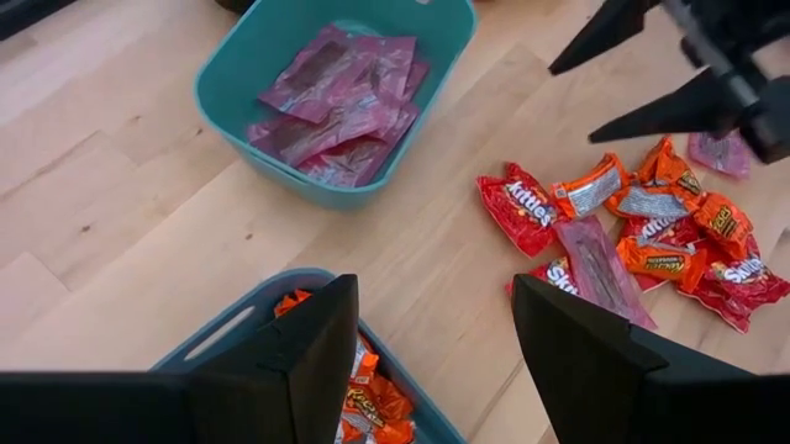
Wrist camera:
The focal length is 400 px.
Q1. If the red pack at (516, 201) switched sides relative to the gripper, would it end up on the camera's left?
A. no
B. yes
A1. B

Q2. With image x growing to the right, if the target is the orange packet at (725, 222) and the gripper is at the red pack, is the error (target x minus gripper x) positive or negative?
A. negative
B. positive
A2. B

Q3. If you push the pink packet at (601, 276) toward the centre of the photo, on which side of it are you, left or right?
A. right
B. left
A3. A

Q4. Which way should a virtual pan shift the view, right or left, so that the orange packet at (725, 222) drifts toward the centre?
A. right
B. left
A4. A

